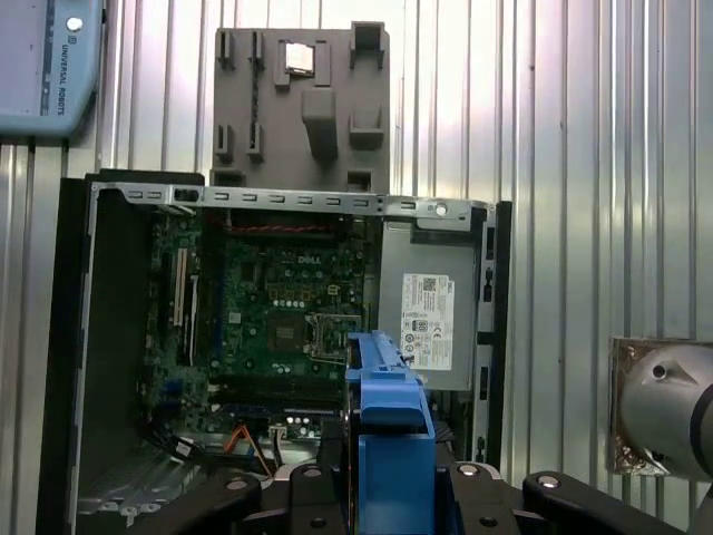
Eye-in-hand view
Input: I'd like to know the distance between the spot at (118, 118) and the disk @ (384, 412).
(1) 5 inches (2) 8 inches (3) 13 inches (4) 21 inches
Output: 4
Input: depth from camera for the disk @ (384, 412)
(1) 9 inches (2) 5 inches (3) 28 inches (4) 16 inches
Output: 2
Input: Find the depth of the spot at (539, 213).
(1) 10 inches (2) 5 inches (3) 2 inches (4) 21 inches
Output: 4
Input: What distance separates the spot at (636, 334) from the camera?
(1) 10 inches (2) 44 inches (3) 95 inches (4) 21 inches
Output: 4
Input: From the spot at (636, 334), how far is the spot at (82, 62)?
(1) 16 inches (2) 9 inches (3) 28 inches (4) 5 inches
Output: 3
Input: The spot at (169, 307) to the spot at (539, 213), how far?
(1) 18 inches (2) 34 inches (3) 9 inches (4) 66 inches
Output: 1
